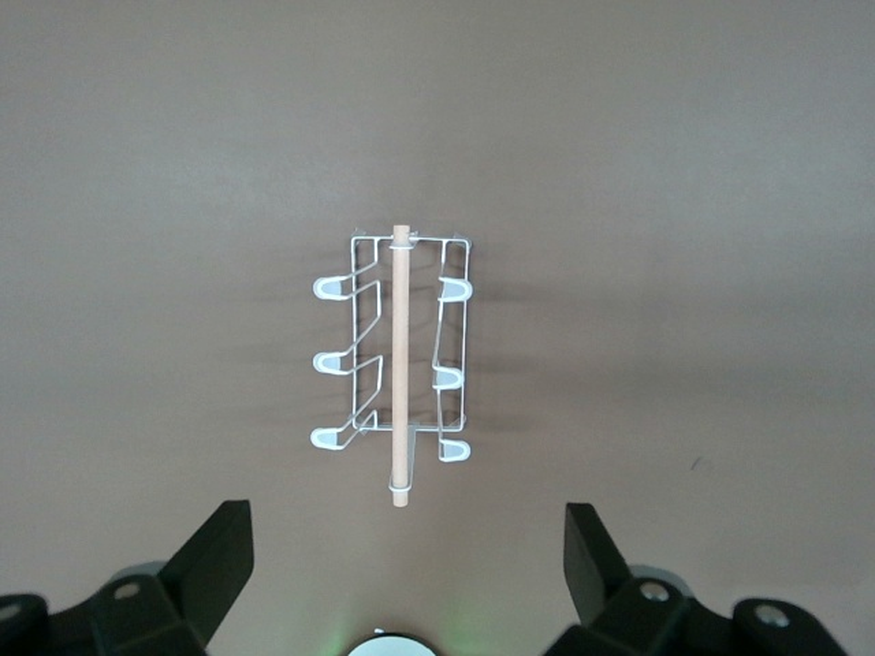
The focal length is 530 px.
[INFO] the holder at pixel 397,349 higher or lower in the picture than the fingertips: higher
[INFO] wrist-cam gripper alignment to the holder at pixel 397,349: left by 2.8 cm, then up by 2.4 cm
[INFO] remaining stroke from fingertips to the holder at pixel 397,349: 28.8 cm
